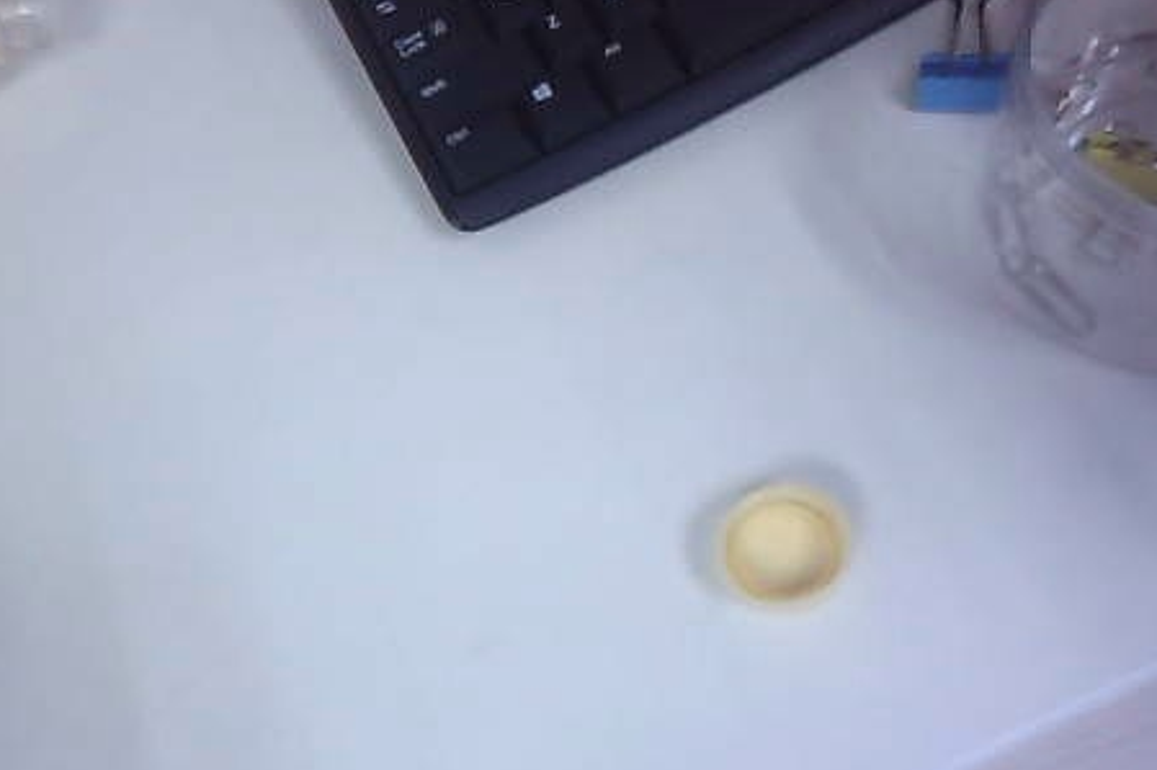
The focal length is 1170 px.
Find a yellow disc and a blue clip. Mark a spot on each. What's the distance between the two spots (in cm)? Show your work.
Yellow disc: pixel (784, 542), depth ≈ 30.3 cm
Blue clip: pixel (957, 81), depth ≈ 33.3 cm
Gap in the image plane ≈ 14.0 cm
Depth gap = 33.3 - 30.3 = 3.0 cm
Total distance = √(gap in the image plane² + depth gap²) = √(14.0² + 3.0²) = 14.3 cm
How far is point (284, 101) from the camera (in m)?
0.402
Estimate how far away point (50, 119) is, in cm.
42.4
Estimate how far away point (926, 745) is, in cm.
28.2
